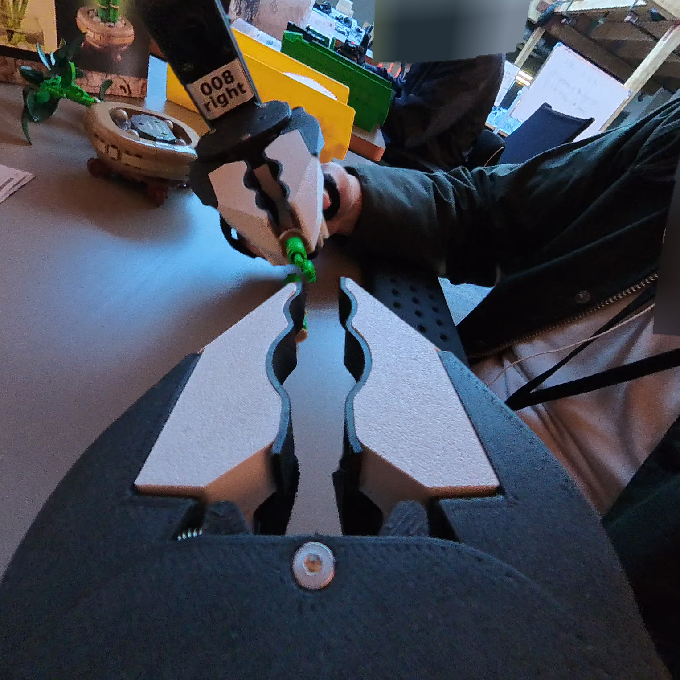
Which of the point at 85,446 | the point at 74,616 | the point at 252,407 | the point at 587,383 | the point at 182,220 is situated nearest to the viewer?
the point at 74,616

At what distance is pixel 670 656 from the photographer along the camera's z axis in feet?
0.694

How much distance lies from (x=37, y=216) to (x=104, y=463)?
0.904 feet

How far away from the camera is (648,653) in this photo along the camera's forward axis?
0.164 feet

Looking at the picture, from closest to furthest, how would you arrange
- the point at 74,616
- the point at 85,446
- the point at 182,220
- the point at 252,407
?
the point at 74,616, the point at 252,407, the point at 85,446, the point at 182,220

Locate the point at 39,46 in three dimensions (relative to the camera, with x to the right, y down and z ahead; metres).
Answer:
(-0.298, -0.293, 0.323)

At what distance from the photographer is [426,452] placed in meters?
0.072

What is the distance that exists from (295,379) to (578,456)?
0.764 feet

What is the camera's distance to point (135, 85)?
1.477 ft

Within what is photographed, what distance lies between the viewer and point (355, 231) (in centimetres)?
38.6

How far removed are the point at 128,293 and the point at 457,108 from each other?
1074 millimetres

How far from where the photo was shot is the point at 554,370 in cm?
32.9

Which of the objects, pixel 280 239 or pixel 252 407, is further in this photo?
pixel 280 239

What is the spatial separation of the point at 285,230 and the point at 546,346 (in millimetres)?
304

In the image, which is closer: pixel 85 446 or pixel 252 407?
pixel 252 407

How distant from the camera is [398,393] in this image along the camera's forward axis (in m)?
0.085

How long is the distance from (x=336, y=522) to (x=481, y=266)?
0.363 metres

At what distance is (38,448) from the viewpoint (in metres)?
0.157

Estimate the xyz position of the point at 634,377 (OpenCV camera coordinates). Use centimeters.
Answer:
(22.1, 2.6, 28.3)

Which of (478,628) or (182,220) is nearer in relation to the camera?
(478,628)

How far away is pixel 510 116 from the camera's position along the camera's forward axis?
10.974ft

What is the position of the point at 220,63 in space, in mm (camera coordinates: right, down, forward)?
(-78, -182, 219)

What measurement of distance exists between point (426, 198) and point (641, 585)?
0.350 meters
